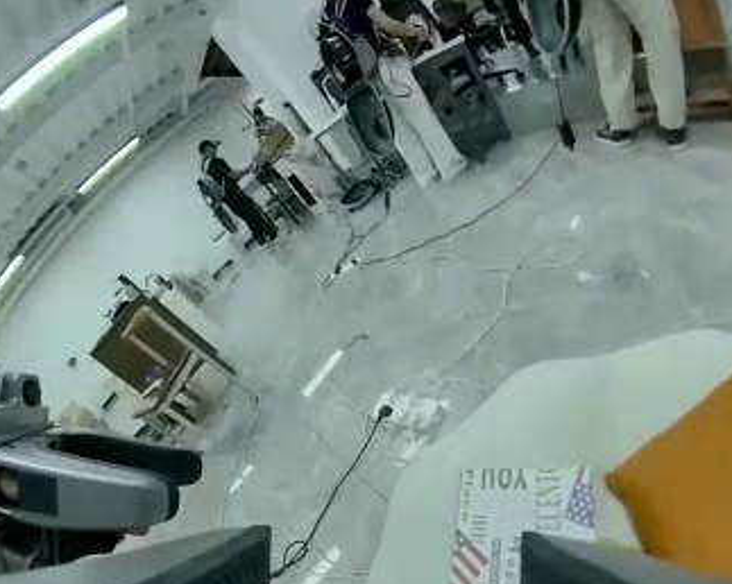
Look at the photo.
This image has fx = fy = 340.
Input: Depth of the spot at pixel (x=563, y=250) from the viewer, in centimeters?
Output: 106.8 cm.
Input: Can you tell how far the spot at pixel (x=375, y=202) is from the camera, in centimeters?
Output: 297.8 cm.
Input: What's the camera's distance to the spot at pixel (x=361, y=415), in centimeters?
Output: 104.7 cm.
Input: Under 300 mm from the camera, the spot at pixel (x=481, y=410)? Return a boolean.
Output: False
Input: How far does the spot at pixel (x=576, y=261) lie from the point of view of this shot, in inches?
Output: 38.8 in.
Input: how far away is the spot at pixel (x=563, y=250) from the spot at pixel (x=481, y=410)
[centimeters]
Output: 80.6 cm.
